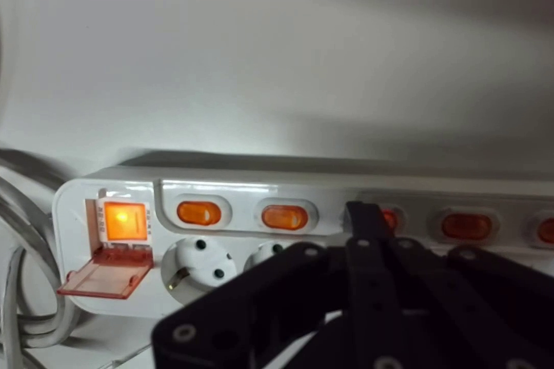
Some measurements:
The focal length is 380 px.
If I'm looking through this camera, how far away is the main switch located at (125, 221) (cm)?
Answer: 19.1 centimetres.
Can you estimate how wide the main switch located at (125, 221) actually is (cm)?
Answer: 2.3 centimetres.
